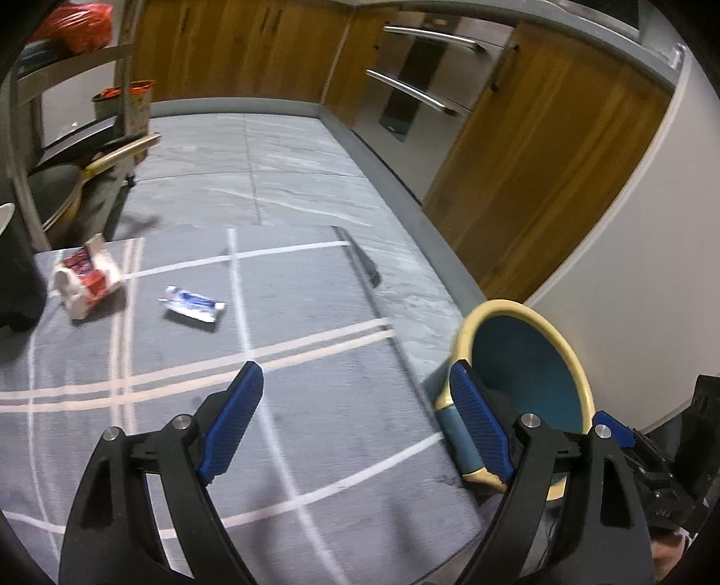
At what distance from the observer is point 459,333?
0.268m

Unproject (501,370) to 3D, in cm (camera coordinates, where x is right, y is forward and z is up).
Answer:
(23.5, 39.3, -12.2)

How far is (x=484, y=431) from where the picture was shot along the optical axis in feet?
0.246

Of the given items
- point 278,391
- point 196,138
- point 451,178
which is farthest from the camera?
point 196,138

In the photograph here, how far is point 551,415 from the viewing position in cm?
31.6

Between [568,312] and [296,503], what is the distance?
0.423 metres

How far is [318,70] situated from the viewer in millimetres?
1123

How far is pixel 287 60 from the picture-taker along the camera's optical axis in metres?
1.017

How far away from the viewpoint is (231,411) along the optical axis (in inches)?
3.13

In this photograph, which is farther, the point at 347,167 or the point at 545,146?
the point at 347,167

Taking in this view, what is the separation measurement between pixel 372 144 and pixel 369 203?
0.883 feet

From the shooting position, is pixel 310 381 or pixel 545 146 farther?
pixel 545 146

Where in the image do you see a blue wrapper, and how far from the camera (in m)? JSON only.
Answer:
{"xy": [194, 308], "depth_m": 0.214}

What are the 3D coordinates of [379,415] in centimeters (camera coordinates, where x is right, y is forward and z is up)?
(1.9, 21.8, -10.2)

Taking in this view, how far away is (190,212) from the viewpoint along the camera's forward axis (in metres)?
0.612

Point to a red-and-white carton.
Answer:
(86, 281)

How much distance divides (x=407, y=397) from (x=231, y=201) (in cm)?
69.6

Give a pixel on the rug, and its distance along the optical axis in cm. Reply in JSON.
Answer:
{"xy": [315, 405], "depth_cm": 21.0}

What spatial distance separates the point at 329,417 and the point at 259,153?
3.339ft

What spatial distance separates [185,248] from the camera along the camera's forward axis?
0.864 ft
